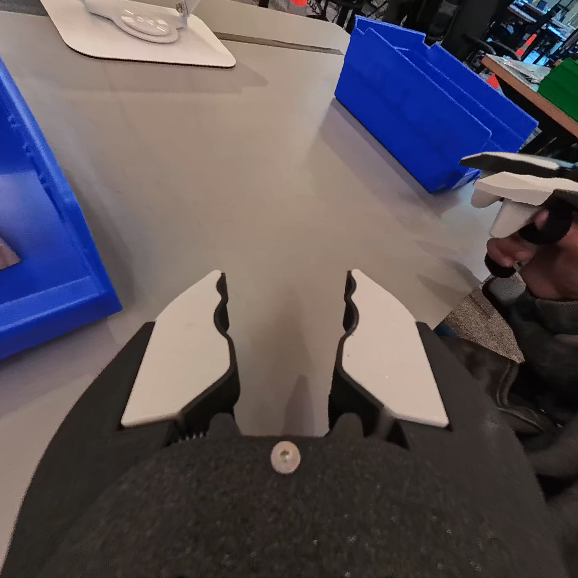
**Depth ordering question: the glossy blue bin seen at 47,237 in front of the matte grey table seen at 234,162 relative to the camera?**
yep

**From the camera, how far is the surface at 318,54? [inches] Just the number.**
21.1

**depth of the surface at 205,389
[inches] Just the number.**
2.6

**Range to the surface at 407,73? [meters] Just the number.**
0.343

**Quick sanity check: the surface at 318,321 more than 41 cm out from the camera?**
nope

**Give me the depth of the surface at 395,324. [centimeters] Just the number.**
8.8

